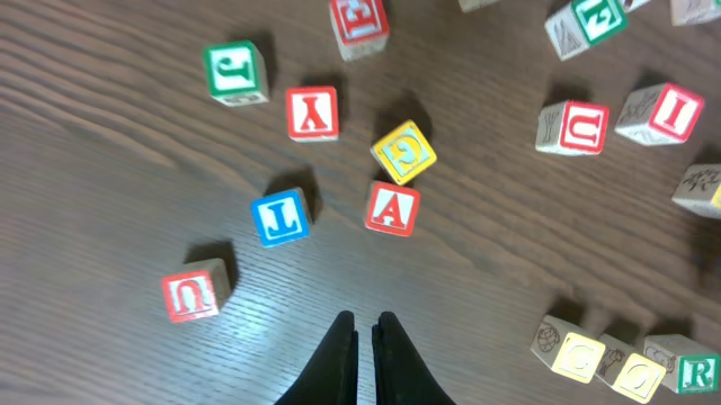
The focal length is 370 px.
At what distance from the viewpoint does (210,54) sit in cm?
21.6

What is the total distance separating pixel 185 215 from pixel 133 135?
64 millimetres

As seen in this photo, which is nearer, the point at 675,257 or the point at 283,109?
the point at 283,109

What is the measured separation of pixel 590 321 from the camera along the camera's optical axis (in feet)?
0.91

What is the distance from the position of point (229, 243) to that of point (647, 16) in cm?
33.8

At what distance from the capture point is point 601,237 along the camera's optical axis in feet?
0.89

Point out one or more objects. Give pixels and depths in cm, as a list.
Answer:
- blue-faced cube (281,216): 22.7 cm

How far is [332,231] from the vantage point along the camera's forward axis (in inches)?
10.26

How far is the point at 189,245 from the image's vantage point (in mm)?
256

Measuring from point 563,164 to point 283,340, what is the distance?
241 mm

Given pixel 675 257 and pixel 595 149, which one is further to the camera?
pixel 675 257

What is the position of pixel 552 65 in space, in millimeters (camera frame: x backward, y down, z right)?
(-258, -97, 134)

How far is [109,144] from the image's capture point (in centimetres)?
24.6

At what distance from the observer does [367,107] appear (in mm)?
253

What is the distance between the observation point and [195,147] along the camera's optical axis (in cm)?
25.0

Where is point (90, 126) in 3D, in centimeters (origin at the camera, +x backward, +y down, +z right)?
(-24.5, -5.2, -18.4)

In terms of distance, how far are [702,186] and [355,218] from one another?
243mm
